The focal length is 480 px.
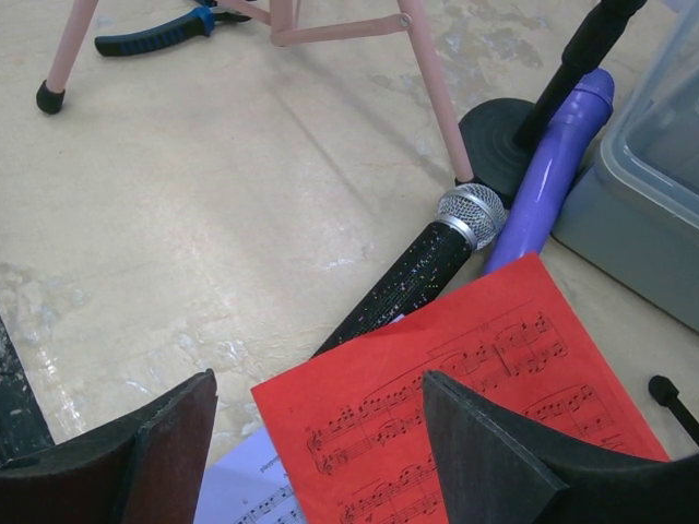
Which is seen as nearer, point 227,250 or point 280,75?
point 227,250

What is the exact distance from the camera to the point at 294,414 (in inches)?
11.20

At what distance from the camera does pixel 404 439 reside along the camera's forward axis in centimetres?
30.2

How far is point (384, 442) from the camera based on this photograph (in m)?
0.30

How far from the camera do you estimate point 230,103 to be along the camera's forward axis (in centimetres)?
42.1

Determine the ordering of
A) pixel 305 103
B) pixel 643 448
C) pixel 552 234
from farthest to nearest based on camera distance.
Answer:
pixel 305 103 → pixel 552 234 → pixel 643 448

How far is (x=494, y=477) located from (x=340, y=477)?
0.739ft

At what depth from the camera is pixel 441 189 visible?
0.41 metres

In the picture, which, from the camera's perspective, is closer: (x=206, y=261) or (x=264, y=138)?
(x=206, y=261)

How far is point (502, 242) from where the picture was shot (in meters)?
0.35

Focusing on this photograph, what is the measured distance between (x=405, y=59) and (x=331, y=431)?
350 millimetres

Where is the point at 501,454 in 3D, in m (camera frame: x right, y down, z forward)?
(0.027, 0.034, 0.084)

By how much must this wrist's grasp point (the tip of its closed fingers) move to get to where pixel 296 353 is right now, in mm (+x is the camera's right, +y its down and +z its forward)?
(-29, 28, 195)

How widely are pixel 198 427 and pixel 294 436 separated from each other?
17.6cm

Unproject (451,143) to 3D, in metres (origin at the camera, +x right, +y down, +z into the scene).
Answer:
(0.076, -0.089, 0.360)

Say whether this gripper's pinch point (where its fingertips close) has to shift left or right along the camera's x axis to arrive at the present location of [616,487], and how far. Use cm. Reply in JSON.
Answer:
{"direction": "right", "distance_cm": 3.8}

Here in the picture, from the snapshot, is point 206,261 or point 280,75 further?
point 280,75

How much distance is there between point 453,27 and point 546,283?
30.1cm

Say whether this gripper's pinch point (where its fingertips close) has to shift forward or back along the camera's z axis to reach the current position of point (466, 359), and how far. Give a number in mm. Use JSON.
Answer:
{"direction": "forward", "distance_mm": 171}

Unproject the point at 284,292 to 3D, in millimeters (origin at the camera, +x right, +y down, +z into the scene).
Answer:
(-50, 23, 357)

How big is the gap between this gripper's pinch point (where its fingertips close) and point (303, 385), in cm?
14.9

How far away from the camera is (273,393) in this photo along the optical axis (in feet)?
0.93

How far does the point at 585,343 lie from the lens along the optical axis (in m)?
0.30

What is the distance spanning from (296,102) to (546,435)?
0.39 m

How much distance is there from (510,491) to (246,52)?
0.45 metres

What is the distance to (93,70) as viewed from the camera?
422 mm

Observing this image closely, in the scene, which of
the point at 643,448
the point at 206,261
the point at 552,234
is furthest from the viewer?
the point at 552,234
